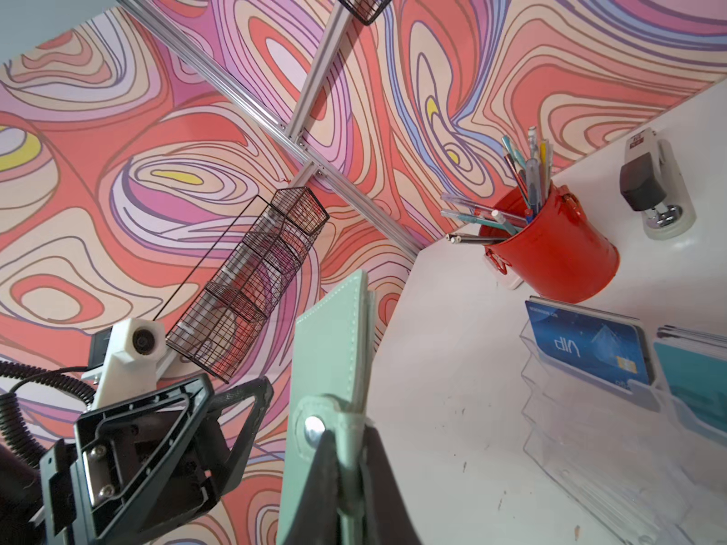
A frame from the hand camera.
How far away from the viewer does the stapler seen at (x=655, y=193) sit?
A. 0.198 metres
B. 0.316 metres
B
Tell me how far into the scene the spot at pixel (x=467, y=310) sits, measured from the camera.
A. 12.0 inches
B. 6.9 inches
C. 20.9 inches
C
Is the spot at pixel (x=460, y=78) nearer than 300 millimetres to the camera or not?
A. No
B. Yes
A
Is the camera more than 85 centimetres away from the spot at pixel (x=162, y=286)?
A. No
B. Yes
A
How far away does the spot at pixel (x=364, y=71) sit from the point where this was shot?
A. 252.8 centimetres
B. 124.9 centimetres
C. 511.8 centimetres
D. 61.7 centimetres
D
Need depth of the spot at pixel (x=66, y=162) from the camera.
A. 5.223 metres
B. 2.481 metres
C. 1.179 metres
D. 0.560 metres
D
